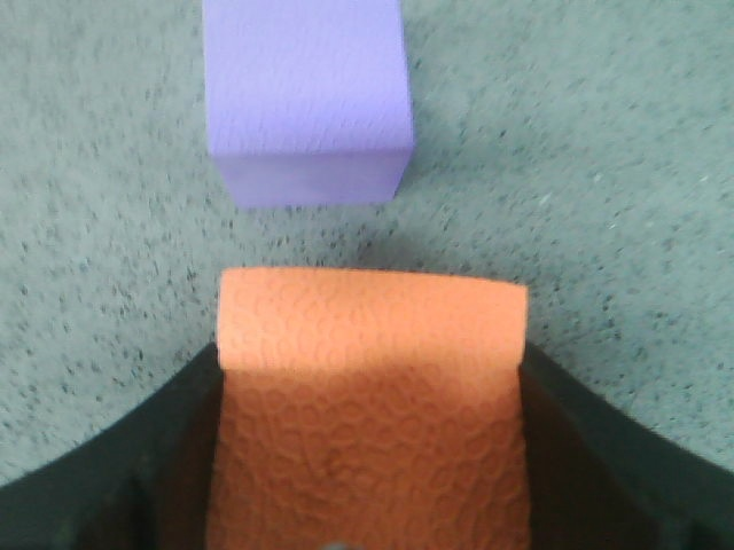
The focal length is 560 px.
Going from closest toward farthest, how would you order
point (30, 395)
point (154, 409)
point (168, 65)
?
point (154, 409)
point (30, 395)
point (168, 65)

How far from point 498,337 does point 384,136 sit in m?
0.075

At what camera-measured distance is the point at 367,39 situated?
0.527 ft

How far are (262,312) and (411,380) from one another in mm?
28

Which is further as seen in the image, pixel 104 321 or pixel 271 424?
pixel 104 321

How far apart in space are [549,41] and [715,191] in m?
0.089

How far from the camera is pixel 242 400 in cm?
9.3

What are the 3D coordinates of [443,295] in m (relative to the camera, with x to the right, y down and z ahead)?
(0.013, 0.008, 0.099)

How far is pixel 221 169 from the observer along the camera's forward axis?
16.3 cm

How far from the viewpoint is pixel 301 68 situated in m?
0.158

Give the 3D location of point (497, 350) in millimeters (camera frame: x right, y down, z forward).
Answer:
(22, 17, 98)

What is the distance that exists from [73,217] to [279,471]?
15.5cm

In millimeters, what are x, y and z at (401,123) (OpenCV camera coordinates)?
(9, -36, 156)

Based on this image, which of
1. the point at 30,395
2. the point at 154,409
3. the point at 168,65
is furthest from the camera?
the point at 168,65

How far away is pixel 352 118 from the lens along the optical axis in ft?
0.510

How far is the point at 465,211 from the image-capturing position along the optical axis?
21.7cm

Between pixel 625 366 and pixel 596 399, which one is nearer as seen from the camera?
pixel 596 399

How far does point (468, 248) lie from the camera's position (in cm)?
21.4

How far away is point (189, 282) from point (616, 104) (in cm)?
18.1

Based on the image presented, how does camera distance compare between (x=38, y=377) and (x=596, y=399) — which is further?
(x=38, y=377)

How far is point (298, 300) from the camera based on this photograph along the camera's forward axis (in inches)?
3.85

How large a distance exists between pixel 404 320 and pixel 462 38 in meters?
0.170

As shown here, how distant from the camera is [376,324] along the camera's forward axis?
96 millimetres
